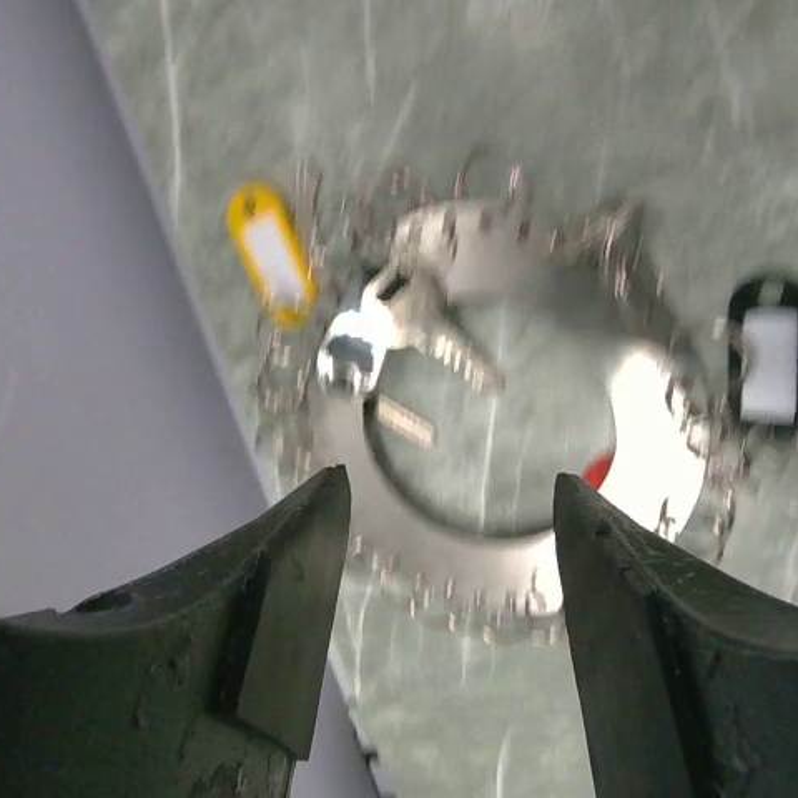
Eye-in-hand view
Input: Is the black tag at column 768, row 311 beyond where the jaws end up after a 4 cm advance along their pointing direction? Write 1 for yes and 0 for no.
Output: 1
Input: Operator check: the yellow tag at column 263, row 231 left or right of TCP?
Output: left
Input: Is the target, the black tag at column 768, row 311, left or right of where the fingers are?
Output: right
